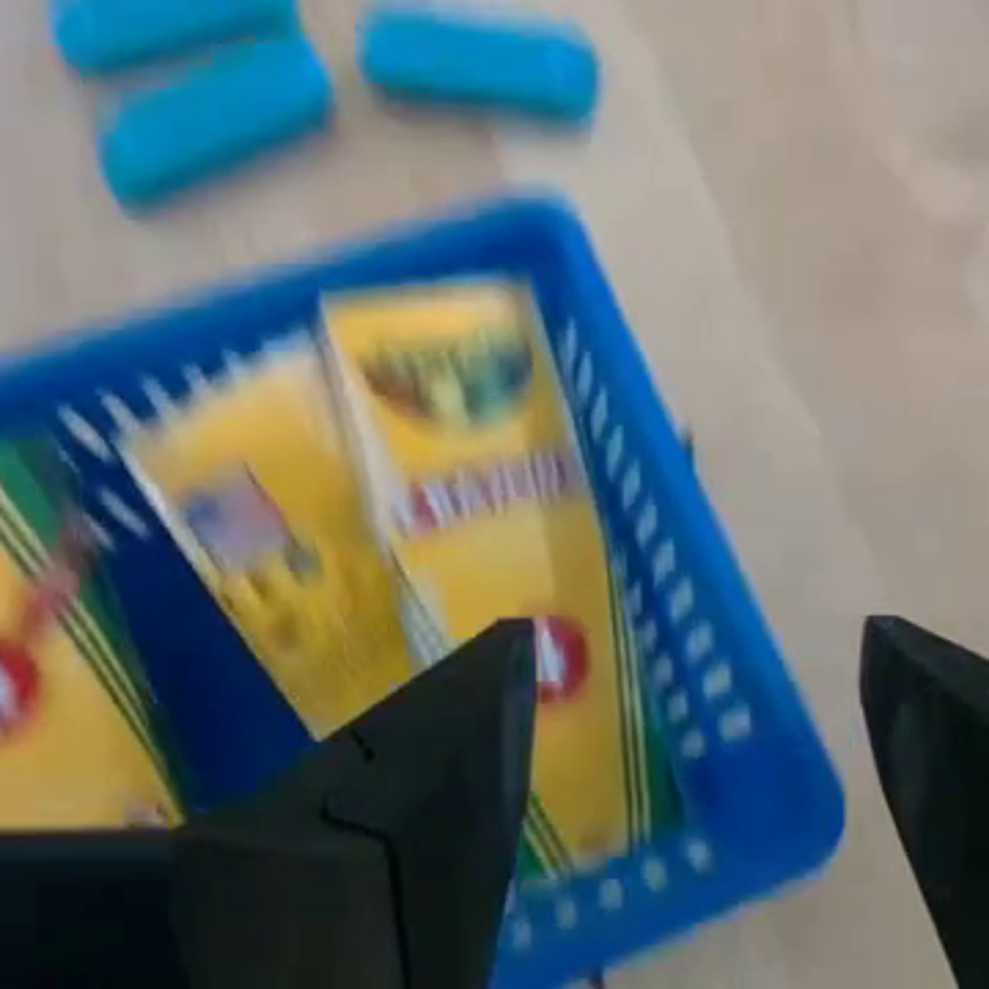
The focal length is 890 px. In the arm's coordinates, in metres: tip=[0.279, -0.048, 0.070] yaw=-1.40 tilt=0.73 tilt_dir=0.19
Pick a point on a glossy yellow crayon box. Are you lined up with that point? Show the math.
Glossy yellow crayon box: at (457, 416)
Where the gripper would land if lowered straight down: (679, 700)
Gap right in the image ~ -0.037 m
Gap up in the image ~ 0.044 m
Image right, in the arm's axes = (cos(yaw), sin(yaw)) = (cos(-1.40), sin(-1.40)) = (0.170, -0.985)
Image up, in the arm's axes = (-sin(yaw), cos(yaw)) = (0.985, 0.170)
Move = gap right * image right + gap up * image up = -0.037 * (0.170, -0.985) + 0.044 * (0.985, 0.170) = (0.037, 0.044) m
Goal = tip + move = (0.279, -0.048) + (0.037, 0.044) = (0.316, -0.004) m
Length of the move = sqrt(0.037**2 + 0.044**2) = 0.057 m
Lined up (within 0.02 m)? 0.057 >= 0.02, so no
